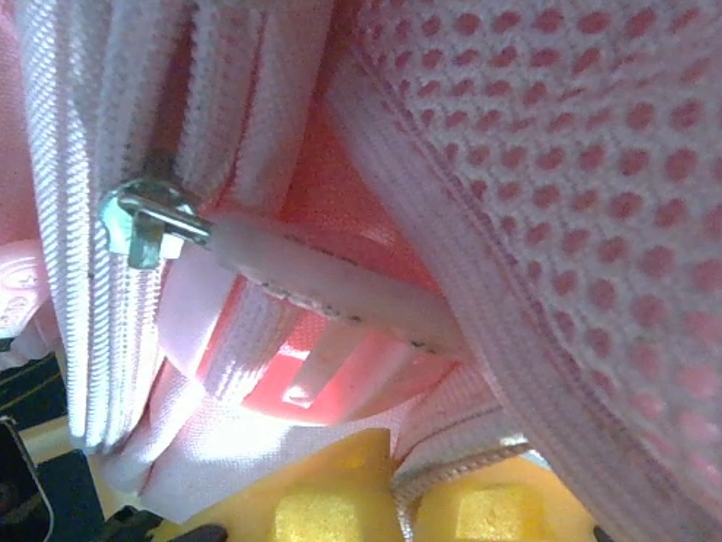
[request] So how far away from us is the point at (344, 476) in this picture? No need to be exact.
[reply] 8 cm or so.
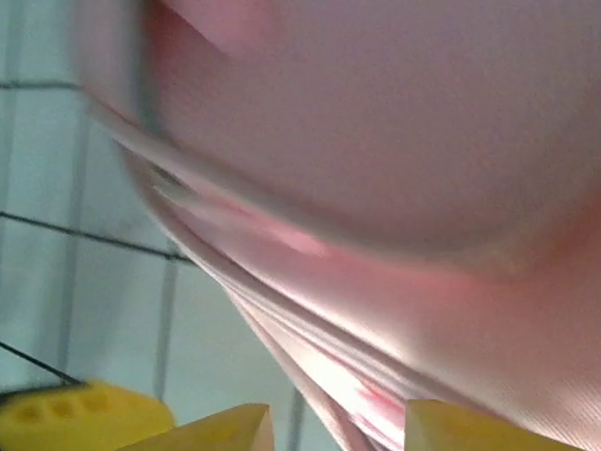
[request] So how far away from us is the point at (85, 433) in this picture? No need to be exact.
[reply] 21 cm or so.
